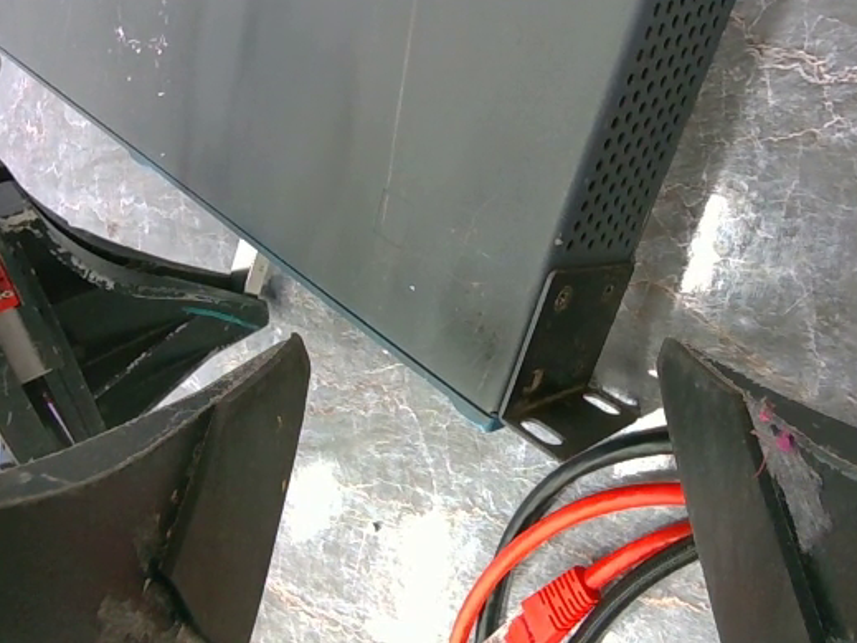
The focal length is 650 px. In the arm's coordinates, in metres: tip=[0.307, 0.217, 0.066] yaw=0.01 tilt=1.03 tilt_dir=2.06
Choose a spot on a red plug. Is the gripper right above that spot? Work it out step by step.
Red plug: pixel (563, 604)
Going straight down, the gripper lands at: (511, 352)
Gap right in the image ≈ -0.005 m (measured parallel to the ground, though from here the point appears right of the landing spot)
Gap up in the image ≈ -0.076 m
Image right, in the arm's axes = (cos(yaw), sin(yaw)) = (cos(0.01), sin(0.01)) = (1.000, 0.010)
Image up, in the arm's axes = (-sin(yaw), cos(yaw)) = (-0.010, 1.000)
Move = gap right × image right + gap up × image up = -0.005 × (1.000, 0.010) + (-0.076) × (-0.010, 1.000) = (-0.004, -0.076) m
Target = tip + move = (0.307, 0.217) + (-0.004, -0.076) = (0.303, 0.141) m
Length of the move = √((-0.004)² + (-0.076)²) = 0.076 m
Lined up (within 0.02 m)? 0.076 ≥ 0.02, so no
